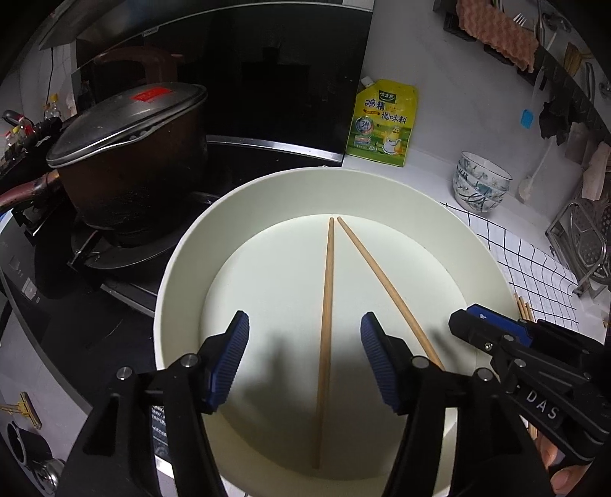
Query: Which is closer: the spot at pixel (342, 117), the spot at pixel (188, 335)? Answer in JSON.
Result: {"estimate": "spot at pixel (188, 335)"}
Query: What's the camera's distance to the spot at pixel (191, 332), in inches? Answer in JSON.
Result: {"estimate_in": 6.0}
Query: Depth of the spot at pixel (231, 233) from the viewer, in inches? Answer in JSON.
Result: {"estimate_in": 8.1}
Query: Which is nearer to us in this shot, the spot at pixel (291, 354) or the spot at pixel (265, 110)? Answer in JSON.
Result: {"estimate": "spot at pixel (291, 354)"}
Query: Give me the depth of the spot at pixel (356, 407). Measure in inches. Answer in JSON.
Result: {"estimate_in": 5.7}
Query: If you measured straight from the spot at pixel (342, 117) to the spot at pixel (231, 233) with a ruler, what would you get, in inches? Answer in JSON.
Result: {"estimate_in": 11.9}
